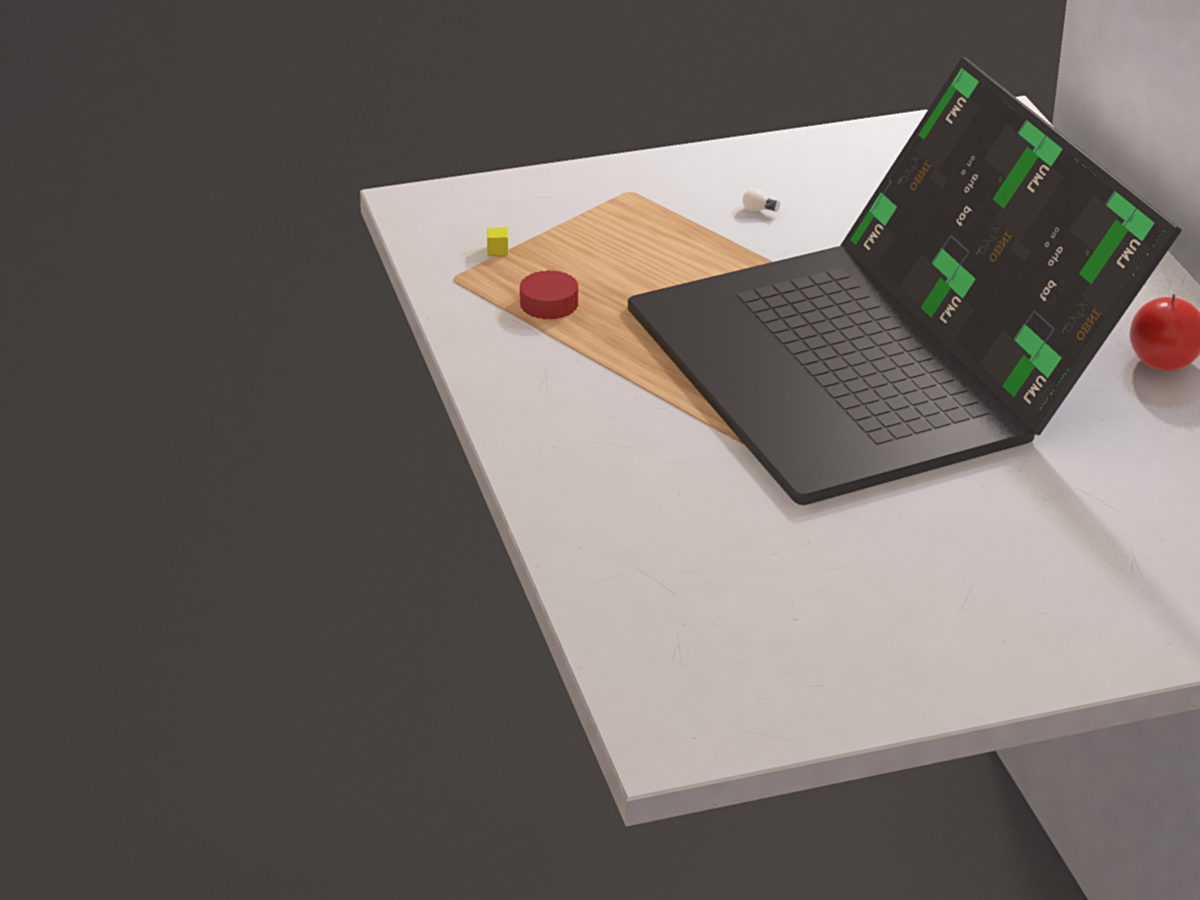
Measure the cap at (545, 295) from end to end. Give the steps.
Real size ~ 5.3 cm
Endpoints: (520, 295), (578, 295)
Size in pixels = 578 - 520 = 58 px
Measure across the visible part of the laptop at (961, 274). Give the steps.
Real size ~ 39.3 cm
Endpoints: (738, 436), (1106, 169)
Size in pixels = sqrt((1106 - 738)**2 + (436 - 169)**2) = 455 px
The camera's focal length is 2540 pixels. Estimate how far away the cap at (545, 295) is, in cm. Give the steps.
Depth = focal length * real size / size in pixels = 2540 * 5.3 / 58 = 232.1 cm
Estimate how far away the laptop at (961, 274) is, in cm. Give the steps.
Depth = focal length * real size / size in pixels = 2540 * 39.3 / 455 = 219.4 cm
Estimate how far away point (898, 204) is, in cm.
237.3
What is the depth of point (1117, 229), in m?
2.154
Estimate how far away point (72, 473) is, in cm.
369.8
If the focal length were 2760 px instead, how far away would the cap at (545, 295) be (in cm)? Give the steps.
Depth = focal length * real size / size in pixels = 2760 * 5.3 / 58 = 252.2 cm
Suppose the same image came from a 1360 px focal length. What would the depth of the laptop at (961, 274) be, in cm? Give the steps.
Depth = focal length * real size / size in pixels = 1360 * 39.3 / 455 = 117.5 cm
